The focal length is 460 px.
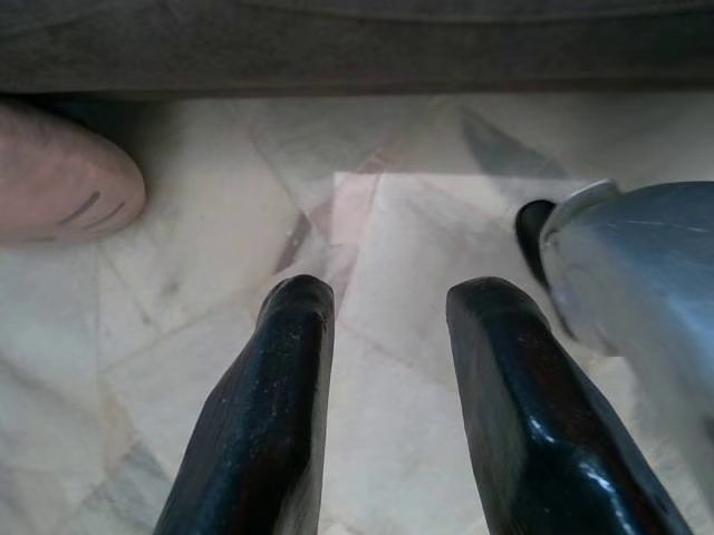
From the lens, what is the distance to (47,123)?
1.625 ft

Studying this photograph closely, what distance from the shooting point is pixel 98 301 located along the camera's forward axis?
0.762 metres

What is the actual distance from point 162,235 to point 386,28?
570 mm

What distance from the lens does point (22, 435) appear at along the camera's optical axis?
2.784ft

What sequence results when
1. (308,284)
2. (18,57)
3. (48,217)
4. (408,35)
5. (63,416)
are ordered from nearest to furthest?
(308,284) < (408,35) < (18,57) < (48,217) < (63,416)

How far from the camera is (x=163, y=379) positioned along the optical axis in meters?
0.744

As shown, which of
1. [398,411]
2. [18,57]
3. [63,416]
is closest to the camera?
[18,57]

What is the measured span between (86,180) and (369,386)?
46.0cm

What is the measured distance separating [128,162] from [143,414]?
424 millimetres

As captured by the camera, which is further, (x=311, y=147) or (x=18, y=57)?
(x=311, y=147)

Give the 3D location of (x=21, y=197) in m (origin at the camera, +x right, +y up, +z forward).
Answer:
(-0.375, 0.077, 0.497)

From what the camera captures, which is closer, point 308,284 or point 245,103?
point 308,284

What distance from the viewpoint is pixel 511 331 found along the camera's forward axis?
7.0cm

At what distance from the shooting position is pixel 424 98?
2.041 ft

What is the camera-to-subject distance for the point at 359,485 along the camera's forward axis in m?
0.675

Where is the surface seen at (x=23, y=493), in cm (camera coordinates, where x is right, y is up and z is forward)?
(-64.6, -43.3, 86.4)

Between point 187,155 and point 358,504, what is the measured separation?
1.968 feet

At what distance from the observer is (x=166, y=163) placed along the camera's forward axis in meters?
0.721

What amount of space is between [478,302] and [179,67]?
33.5 cm

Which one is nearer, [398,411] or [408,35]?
[408,35]

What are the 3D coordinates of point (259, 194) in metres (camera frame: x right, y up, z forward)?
(-0.154, 0.110, 0.684)

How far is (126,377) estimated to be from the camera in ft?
2.508

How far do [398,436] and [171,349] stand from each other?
0.388 m
